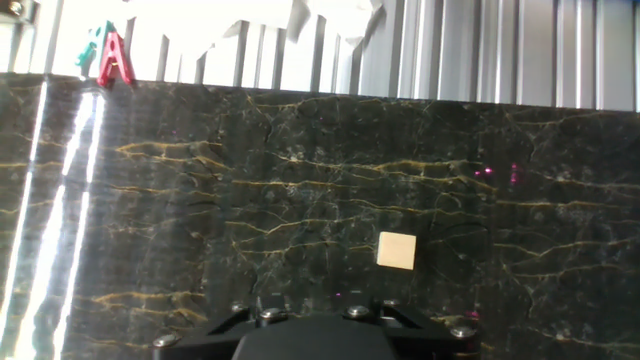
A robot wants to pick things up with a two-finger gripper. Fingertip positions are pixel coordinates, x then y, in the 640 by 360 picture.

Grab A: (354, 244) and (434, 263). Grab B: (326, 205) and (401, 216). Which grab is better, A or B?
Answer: A

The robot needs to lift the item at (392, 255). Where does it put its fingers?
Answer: [[366, 246], [421, 254]]

